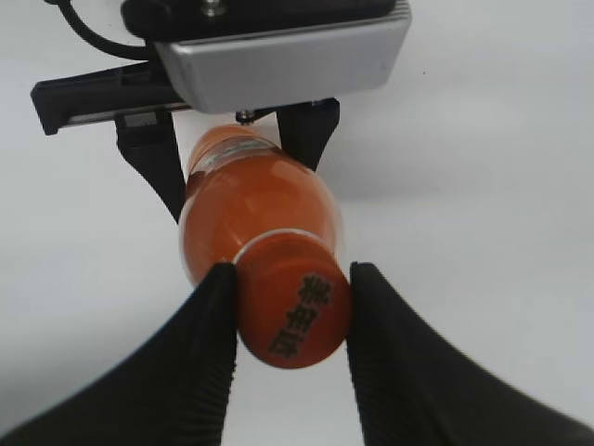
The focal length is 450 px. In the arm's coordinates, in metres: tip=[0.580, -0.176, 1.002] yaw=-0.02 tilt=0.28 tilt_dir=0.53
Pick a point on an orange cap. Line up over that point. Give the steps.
Orange cap: pixel (294, 310)
Spot straight below the gripper: (294, 301)
Gap right in the picture ≈ -0.004 m
Gap up in the picture ≈ 0.006 m
Picture right, in the arm's axes = (cos(yaw), sin(yaw)) = (cos(-0.02), sin(-0.02)) = (1.000, -0.020)
Picture up, in the arm's axes = (-sin(yaw), cos(yaw)) = (0.020, 1.000)
Move = gap right · picture right + gap up · picture up = -0.004 · (1.000, -0.020) + 0.006 · (0.020, 1.000) = (-0.004, 0.006) m
New position = tip + move = (0.580, -0.176) + (-0.004, 0.006) = (0.576, -0.170) m
Distance to move = √((-0.004)² + 0.006²) = 0.007 m
Lined up already (within 0.02 m)? 0.007 < 0.02, so yes
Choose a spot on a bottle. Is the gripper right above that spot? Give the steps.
Bottle: pixel (259, 203)
Spot straight below the gripper: (294, 301)
Gap right in the picture ≈ -0.004 m
Gap up in the picture ≈ 0.021 m
Picture right, in the arm's axes = (cos(yaw), sin(yaw)) = (cos(-0.02), sin(-0.02)) = (1.000, -0.020)
Picture up, in the arm's axes = (-sin(yaw), cos(yaw)) = (0.020, 1.000)
Move = gap right · picture right + gap up · picture up = -0.004 · (1.000, -0.020) + 0.021 · (0.020, 1.000) = (-0.004, 0.021) m
New position = tip + move = (0.580, -0.176) + (-0.004, 0.021) = (0.576, -0.155) m
Distance to move = √((-0.004)² + 0.021²) = 0.021 m
Lined up (within 0.02 m)? 0.021 ≥ 0.02, so no
